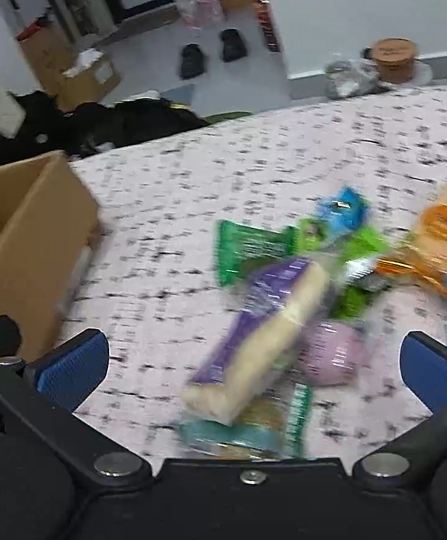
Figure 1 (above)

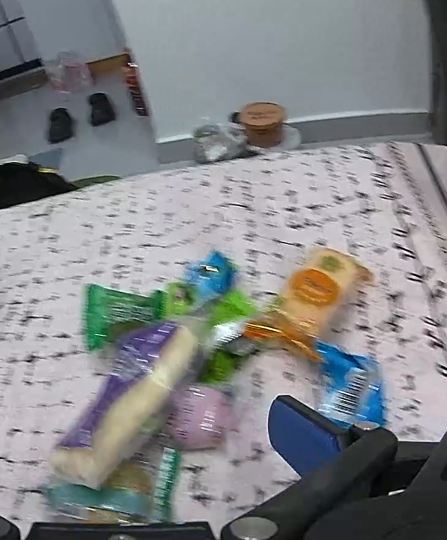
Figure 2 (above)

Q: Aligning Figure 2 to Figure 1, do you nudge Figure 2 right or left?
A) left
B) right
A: B)
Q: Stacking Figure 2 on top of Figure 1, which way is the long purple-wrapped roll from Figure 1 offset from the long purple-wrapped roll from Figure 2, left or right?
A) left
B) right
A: B)
